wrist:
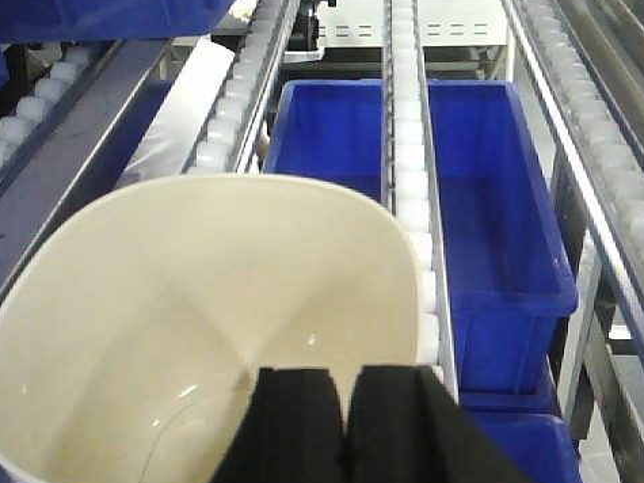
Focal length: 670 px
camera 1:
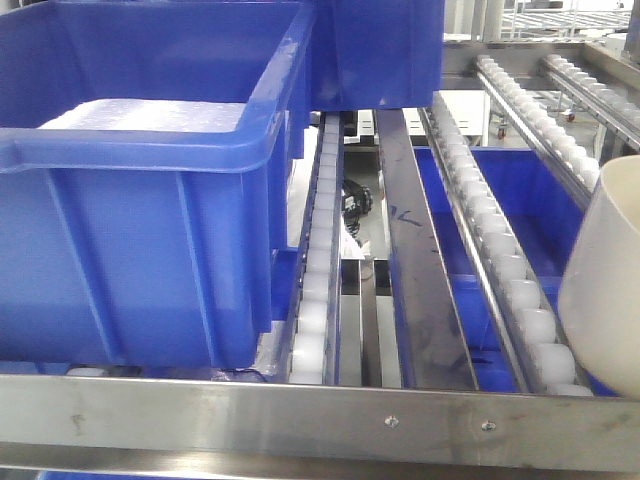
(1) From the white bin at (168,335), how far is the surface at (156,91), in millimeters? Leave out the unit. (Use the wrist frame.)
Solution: 358
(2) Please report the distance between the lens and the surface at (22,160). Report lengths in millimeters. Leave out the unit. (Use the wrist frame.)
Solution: 515
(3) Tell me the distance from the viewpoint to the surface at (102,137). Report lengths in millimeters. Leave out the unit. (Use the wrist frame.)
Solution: 479
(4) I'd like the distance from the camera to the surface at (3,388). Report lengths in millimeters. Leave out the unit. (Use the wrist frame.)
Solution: 198
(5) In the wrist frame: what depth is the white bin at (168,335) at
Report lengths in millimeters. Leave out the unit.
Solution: 280
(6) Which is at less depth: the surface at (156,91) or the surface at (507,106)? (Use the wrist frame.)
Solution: surface at (156,91)
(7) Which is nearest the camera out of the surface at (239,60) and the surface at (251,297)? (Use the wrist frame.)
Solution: surface at (251,297)
